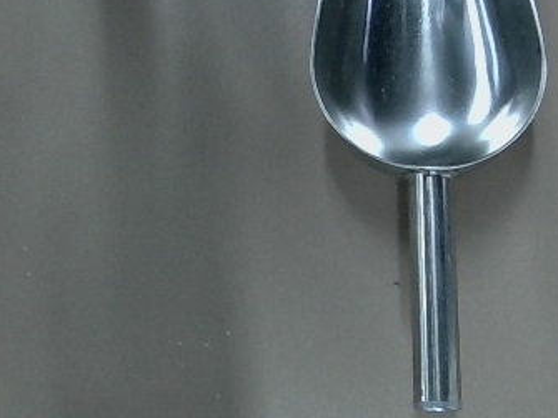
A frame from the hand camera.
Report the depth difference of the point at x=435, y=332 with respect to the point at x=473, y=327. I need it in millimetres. -48
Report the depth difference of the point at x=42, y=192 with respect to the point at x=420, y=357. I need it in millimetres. 71
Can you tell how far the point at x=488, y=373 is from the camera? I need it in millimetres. 340
